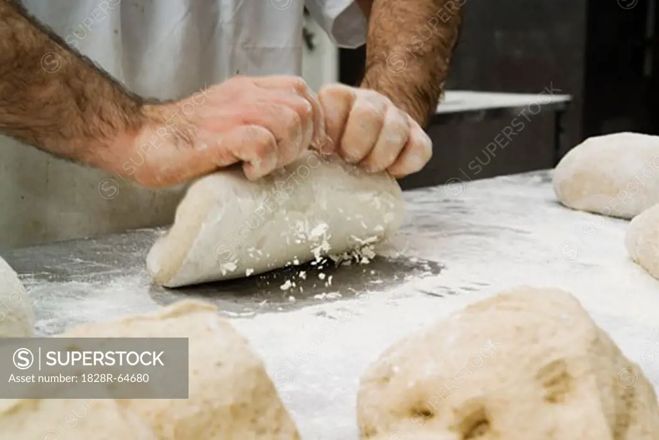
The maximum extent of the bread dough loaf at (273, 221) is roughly 23.0 centimetres.
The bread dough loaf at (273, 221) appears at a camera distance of 96.9 centimetres.
